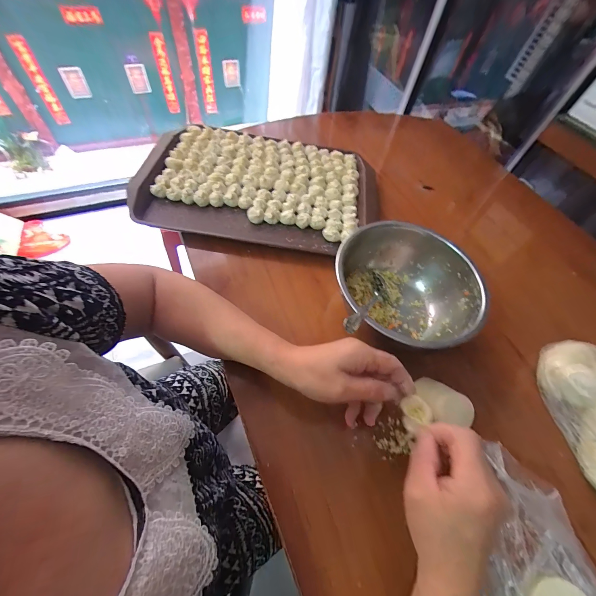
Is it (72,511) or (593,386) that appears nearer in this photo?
(72,511)

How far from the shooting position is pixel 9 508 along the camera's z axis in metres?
0.154

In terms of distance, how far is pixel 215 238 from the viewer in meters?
0.451

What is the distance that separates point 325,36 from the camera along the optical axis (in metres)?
1.128

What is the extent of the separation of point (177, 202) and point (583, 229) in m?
0.891

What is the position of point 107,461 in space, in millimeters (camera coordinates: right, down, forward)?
(-143, 122, 211)

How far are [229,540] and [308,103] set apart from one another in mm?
1656

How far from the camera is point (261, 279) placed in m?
0.484

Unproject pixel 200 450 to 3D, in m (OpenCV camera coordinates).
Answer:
(-0.110, 0.172, 0.317)

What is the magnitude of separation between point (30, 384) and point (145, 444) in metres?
0.103

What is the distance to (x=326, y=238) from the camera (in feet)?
1.553

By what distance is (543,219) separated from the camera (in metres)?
0.721

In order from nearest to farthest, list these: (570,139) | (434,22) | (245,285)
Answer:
(245,285) < (570,139) < (434,22)

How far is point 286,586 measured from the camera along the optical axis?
801 millimetres

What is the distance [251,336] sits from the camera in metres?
0.311

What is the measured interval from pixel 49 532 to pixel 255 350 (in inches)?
7.35

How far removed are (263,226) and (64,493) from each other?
399 mm

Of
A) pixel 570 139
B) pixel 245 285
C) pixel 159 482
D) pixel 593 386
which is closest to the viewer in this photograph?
pixel 159 482

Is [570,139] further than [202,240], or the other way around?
[570,139]

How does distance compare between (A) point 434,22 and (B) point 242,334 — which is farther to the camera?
(A) point 434,22

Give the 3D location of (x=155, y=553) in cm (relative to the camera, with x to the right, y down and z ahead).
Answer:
(-10.5, 18.8, 20.6)

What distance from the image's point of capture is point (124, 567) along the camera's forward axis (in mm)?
184

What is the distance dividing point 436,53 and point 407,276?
910 mm
